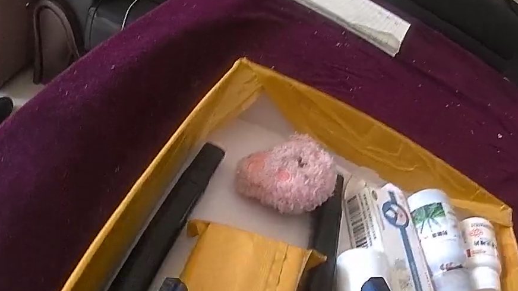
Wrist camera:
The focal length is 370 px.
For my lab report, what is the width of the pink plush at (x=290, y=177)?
5.1 cm.
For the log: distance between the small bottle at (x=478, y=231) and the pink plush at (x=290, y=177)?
13.4 cm.
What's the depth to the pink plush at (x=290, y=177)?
18.3 cm.
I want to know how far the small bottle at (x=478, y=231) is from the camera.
21.1 cm.
